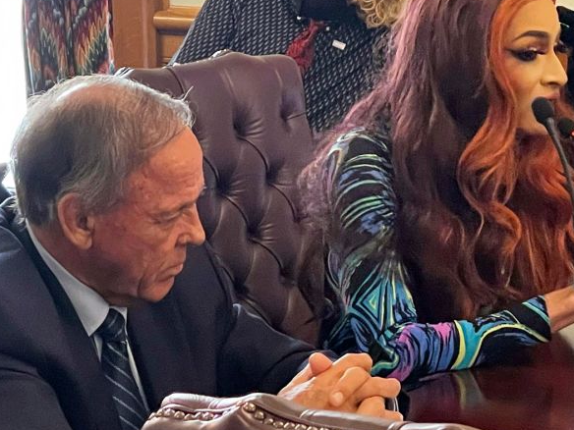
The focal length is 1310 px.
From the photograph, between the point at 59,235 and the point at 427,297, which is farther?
the point at 427,297

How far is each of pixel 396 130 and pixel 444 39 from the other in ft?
0.52

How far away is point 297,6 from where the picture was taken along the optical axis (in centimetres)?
357

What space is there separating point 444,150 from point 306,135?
1.06 feet

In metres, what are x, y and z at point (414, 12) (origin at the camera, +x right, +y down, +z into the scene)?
(0.20, -0.31, 2.03)

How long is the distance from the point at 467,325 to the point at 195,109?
1.84ft

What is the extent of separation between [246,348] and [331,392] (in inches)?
12.0

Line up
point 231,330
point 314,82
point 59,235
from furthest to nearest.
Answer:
1. point 314,82
2. point 231,330
3. point 59,235

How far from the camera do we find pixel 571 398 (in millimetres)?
1587

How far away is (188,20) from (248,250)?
264cm

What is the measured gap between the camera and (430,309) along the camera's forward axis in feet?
6.57

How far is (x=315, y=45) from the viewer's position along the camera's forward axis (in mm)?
3526

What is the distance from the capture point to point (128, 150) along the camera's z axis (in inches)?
58.1

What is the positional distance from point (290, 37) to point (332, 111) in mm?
260

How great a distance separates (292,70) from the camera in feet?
7.37

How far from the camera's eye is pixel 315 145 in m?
2.49

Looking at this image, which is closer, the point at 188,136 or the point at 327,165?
the point at 188,136

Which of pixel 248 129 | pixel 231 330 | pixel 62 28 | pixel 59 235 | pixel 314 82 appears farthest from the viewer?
pixel 62 28

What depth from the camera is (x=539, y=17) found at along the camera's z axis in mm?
1969

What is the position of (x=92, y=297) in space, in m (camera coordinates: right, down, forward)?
(-0.23, 0.10, 1.54)

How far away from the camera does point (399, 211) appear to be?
201cm

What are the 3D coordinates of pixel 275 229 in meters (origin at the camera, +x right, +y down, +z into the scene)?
(-0.02, 0.02, 2.17)
